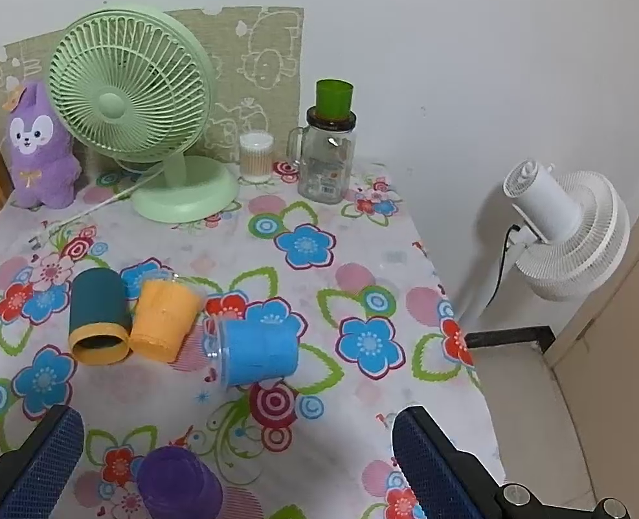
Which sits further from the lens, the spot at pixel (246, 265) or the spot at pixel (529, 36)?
spot at pixel (529, 36)
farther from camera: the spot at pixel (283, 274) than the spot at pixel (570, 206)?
no
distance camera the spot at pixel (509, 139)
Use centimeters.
77.4
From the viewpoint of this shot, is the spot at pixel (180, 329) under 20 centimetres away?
no
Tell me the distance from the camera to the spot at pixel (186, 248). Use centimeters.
52.9
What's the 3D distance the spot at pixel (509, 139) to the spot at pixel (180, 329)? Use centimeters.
76.2
